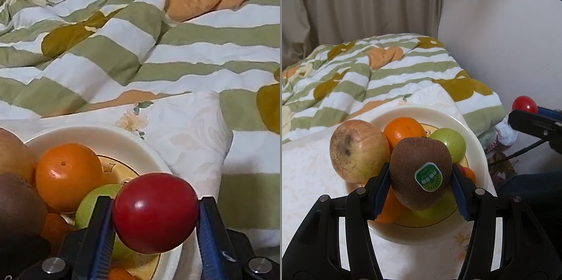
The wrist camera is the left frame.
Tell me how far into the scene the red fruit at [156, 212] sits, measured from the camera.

That's 4.1 in.

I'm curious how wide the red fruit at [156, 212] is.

I'd put it at 1.2 in.

